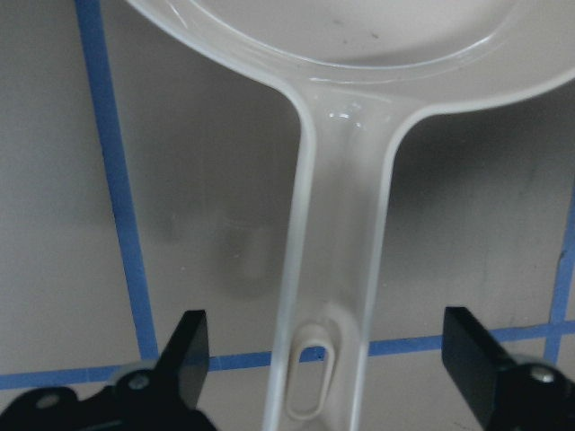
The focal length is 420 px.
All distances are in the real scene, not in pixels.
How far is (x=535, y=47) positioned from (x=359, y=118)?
0.094 m

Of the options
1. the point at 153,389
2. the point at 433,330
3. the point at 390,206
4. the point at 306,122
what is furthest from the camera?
the point at 433,330

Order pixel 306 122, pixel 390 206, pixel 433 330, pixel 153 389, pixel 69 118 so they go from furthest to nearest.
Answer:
pixel 433 330 > pixel 390 206 > pixel 69 118 > pixel 306 122 > pixel 153 389

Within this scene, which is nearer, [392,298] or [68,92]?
[68,92]

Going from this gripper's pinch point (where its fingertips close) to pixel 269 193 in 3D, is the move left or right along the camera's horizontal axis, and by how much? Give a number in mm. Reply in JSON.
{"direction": "left", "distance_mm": 24}

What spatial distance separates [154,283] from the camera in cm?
21.7

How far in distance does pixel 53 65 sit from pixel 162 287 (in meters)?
0.115

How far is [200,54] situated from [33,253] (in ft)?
0.416

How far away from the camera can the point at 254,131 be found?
19.8 cm

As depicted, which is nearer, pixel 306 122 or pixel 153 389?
pixel 153 389

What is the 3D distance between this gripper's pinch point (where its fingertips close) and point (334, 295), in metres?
0.037

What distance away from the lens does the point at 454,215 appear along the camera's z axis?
8.77 inches

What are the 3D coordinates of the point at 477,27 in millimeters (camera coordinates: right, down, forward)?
(83, -85, 189)

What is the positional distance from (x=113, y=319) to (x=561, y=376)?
201mm

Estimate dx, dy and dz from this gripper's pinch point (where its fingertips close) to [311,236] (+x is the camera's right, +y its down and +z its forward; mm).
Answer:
(-4, -29, 30)

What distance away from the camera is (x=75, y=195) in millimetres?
199

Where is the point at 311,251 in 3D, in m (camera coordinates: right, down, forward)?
(0.008, 0.017, 0.191)

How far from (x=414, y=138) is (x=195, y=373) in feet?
0.485

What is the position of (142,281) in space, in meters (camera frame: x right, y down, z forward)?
(-0.078, 0.035, 0.216)

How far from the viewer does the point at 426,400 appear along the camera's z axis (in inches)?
10.28

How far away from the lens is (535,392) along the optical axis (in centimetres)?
9.2

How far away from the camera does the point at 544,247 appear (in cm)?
23.5

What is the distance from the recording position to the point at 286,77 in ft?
0.589

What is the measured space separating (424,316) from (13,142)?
227 millimetres

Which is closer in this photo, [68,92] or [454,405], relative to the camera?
[68,92]

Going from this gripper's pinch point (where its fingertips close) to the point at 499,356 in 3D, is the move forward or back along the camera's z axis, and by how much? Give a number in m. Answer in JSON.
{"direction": "back", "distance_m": 0.048}

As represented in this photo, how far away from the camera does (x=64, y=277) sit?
0.693ft
